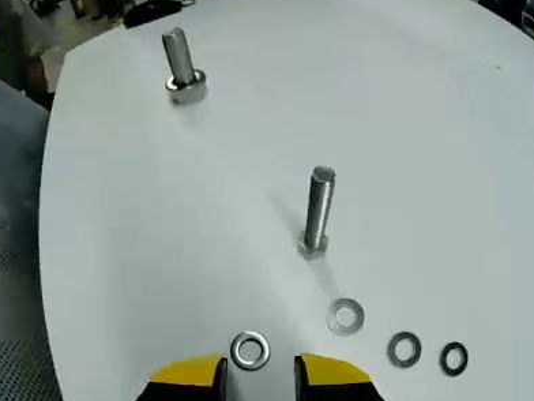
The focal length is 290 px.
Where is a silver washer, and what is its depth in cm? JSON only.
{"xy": [249, 349], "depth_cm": 13.8}
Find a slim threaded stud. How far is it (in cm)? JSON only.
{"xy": [318, 210], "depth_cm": 12.6}
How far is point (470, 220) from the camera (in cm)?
16.0
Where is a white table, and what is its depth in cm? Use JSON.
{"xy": [473, 149], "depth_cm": 19.2}
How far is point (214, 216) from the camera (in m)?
0.180
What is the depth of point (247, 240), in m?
0.170
